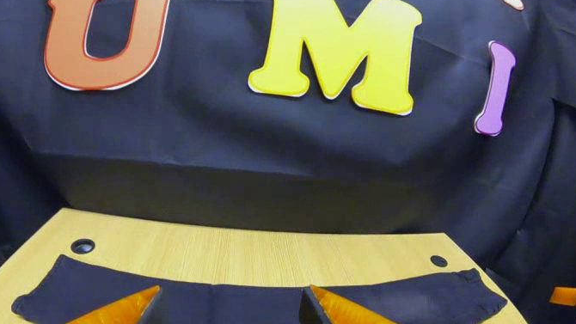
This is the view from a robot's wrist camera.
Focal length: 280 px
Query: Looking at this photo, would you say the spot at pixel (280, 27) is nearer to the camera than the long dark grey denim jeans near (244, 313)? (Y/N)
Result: N
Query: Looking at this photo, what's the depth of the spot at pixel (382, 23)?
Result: roughly 43.5 cm
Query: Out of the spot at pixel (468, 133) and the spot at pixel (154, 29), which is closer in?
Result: the spot at pixel (154, 29)
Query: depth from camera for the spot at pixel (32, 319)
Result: roughly 17.7 cm
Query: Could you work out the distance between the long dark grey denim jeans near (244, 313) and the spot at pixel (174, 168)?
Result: roughly 30.2 cm
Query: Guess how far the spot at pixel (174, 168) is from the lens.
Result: roughly 45.9 cm
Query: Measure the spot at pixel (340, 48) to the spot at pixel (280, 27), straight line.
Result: roughly 10.8 cm
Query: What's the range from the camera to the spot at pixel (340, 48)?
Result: roughly 43.8 cm
